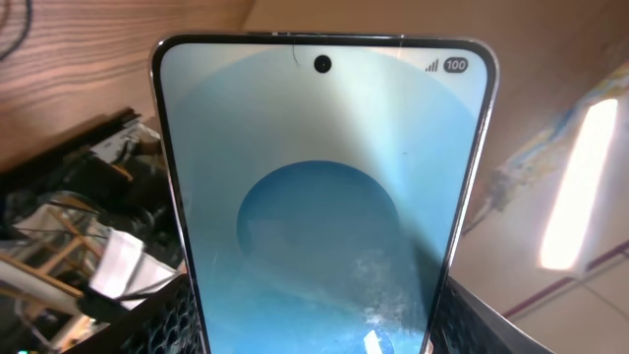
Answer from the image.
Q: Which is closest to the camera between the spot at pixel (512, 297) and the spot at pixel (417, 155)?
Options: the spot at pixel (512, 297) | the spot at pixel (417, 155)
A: the spot at pixel (417, 155)
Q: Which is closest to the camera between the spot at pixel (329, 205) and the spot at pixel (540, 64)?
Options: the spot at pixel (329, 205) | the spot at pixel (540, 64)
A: the spot at pixel (329, 205)
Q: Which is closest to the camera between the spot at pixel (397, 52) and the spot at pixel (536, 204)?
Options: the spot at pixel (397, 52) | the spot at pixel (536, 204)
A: the spot at pixel (397, 52)
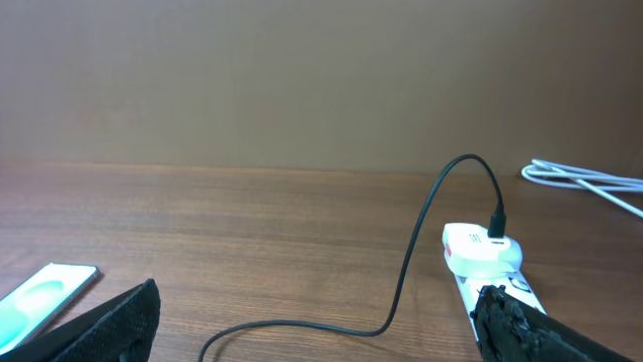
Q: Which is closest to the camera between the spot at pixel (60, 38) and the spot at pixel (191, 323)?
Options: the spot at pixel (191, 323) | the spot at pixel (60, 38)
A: the spot at pixel (191, 323)
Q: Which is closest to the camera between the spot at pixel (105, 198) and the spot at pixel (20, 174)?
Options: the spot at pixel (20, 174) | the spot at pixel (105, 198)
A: the spot at pixel (105, 198)
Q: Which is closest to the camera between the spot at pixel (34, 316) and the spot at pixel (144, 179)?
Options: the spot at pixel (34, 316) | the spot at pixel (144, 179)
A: the spot at pixel (34, 316)
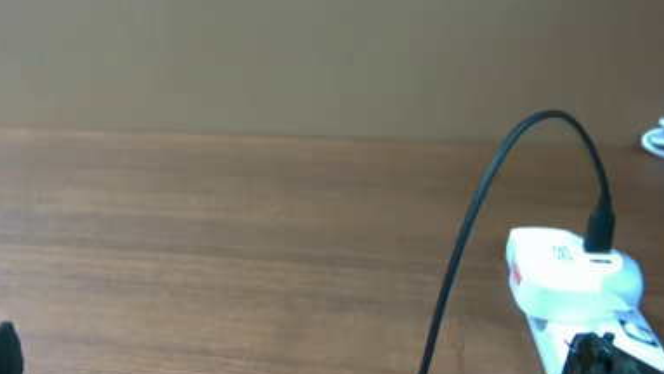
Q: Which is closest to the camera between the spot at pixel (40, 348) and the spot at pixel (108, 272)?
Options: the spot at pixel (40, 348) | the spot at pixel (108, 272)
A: the spot at pixel (40, 348)
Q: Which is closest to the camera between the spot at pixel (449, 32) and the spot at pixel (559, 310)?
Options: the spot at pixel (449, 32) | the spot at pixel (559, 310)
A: the spot at pixel (559, 310)
